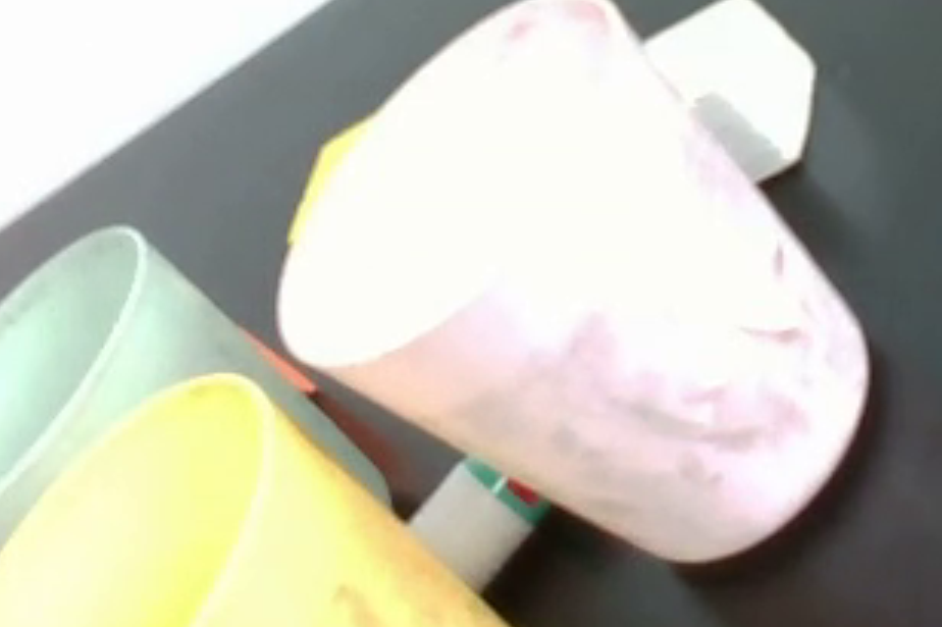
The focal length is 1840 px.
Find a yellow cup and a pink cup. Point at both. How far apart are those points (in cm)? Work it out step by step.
Yellow cup: pixel (240, 619), depth ~ 22.7 cm
Pink cup: pixel (591, 285), depth ~ 24.3 cm
Gap across the image ~ 5.7 cm
Depth gap = 24.3 - 22.7 = 1.6 cm
Total distance = sqrt(gap across the image**2 + depth gap**2) = sqrt(5.7**2 + 1.6**2) = 5.9 cm
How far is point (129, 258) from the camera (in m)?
0.335
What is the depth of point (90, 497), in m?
0.275
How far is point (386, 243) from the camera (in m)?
0.285
